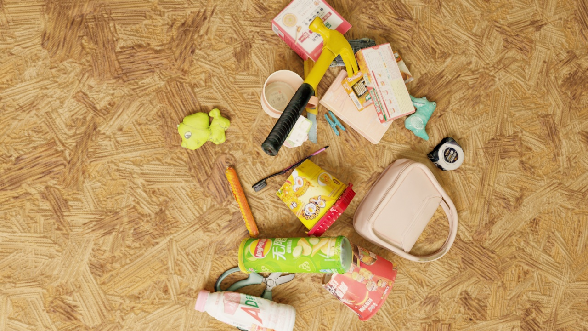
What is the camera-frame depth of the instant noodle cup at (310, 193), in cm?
85.2
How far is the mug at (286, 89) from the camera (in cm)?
85.1
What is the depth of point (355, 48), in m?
0.890
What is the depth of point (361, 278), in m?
0.811
